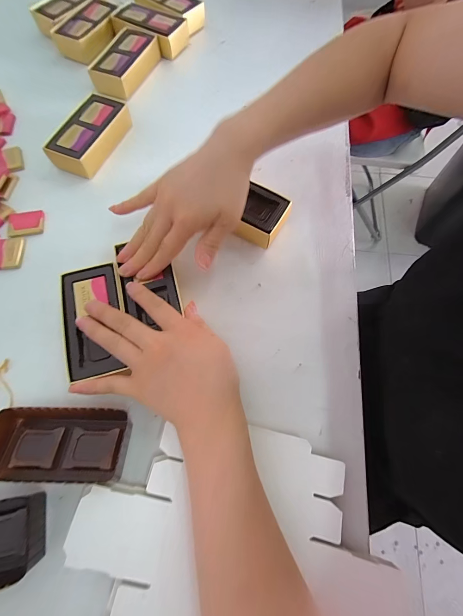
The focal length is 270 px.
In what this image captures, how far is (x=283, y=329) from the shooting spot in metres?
0.29

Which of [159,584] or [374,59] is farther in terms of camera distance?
[374,59]

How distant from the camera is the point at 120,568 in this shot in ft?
0.67

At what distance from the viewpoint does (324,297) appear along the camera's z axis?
31.0 cm

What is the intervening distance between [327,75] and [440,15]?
0.10 metres

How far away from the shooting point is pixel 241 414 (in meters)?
0.22

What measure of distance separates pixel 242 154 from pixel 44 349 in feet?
0.93

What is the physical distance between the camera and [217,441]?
0.689 feet

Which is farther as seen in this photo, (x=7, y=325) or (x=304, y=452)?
(x=7, y=325)

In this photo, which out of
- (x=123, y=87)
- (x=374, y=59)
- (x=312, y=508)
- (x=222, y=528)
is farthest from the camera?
(x=123, y=87)

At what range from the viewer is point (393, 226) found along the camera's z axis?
1.18 m

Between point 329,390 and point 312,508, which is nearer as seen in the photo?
point 312,508

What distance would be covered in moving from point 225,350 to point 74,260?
0.712 feet

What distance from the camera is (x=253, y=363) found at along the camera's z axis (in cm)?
27.8

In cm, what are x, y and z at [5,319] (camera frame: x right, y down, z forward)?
(-24.6, 1.2, 29.9)

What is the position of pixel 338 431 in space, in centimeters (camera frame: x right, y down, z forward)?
(10.2, 11.7, 25.8)

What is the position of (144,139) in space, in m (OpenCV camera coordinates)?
(-0.133, -0.259, 0.419)

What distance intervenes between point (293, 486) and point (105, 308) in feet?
0.75

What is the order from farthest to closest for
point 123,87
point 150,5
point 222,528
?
point 150,5
point 123,87
point 222,528

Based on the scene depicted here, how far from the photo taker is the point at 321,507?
221mm

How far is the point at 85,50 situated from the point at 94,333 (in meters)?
0.47

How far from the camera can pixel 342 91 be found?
0.27m

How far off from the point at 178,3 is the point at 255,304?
0.54m
